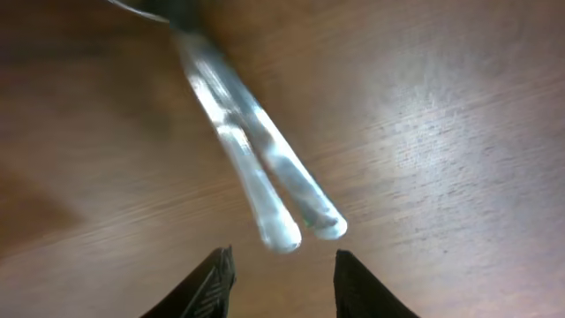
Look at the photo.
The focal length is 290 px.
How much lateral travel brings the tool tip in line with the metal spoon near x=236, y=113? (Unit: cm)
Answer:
1.8 cm to the left
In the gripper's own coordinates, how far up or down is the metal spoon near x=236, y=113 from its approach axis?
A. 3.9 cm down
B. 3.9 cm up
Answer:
B
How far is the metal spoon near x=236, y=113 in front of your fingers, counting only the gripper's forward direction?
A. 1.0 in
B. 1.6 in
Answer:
B
